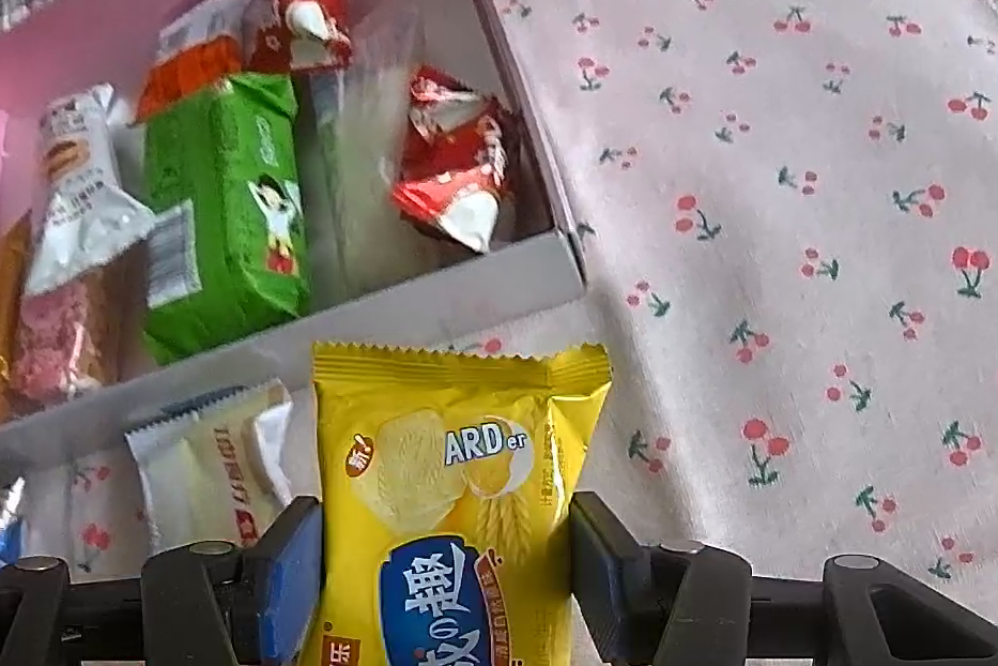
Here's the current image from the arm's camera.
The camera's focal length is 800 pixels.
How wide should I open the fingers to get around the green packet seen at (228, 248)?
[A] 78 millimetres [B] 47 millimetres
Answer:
B
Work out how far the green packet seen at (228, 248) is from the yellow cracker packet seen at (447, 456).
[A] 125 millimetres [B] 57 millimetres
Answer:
A
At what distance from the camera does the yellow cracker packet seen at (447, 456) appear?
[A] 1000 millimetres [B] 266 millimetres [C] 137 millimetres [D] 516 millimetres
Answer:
C
